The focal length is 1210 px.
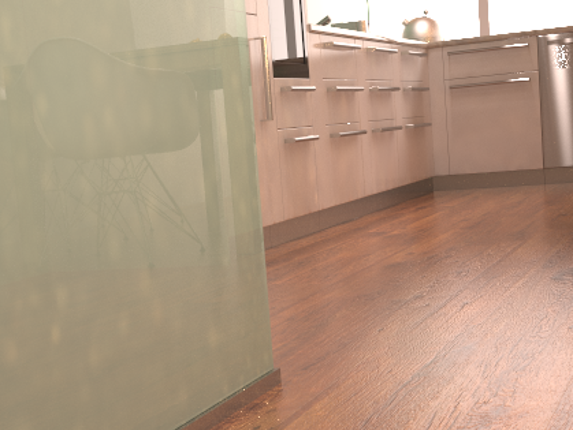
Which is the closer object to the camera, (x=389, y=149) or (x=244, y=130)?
(x=244, y=130)

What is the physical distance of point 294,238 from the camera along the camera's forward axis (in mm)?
5054

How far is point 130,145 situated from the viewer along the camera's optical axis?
169 centimetres

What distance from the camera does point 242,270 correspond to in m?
2.07

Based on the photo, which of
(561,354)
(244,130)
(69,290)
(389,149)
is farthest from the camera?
(389,149)

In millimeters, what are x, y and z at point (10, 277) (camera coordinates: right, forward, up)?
(-319, 1372, -72)

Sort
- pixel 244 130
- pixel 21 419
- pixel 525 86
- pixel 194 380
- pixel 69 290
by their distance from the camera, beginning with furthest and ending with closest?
1. pixel 525 86
2. pixel 244 130
3. pixel 194 380
4. pixel 69 290
5. pixel 21 419

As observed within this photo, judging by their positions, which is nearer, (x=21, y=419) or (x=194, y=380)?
(x=21, y=419)

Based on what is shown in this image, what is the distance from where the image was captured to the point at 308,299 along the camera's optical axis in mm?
3252

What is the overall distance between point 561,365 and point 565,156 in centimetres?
526

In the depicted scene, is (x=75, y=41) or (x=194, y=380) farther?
(x=194, y=380)

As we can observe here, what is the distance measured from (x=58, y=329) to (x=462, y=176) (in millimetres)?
6204

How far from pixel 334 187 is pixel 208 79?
3.61 metres

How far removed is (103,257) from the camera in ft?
5.23

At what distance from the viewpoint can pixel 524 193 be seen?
674cm

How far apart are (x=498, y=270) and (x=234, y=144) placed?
1664 millimetres

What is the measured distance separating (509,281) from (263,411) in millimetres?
1478

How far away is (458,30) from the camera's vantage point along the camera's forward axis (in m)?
12.6

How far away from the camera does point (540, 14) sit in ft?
40.3

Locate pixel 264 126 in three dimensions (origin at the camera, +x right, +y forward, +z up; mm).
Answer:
(-88, 4729, 342)

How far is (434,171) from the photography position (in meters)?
7.55

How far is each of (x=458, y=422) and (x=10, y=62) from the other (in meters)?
0.87

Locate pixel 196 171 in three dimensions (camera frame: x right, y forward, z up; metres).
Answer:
(-0.14, 1.91, 0.07)
